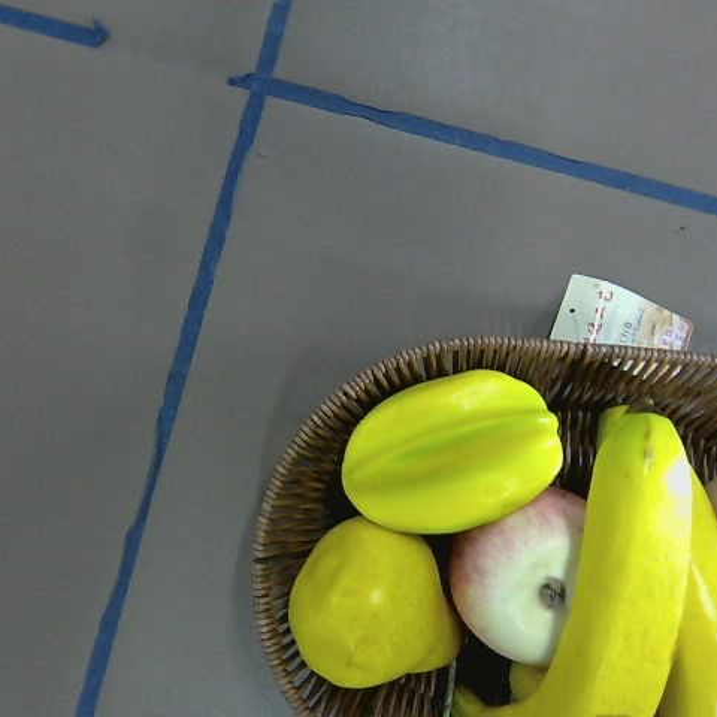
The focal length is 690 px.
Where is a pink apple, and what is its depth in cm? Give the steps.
Pixel: (513, 566)
Endpoints: (500, 652), (521, 509)
Apparent span = √((521 − 500)² + (652 − 509)²) = 145 px
Real span ≈ 6.5 cm
Depth = focal length × real span / apparent span = 690 × 6.5 / 145 = 30.9 cm
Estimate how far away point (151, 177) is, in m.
0.374
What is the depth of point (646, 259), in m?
0.377
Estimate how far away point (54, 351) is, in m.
0.375
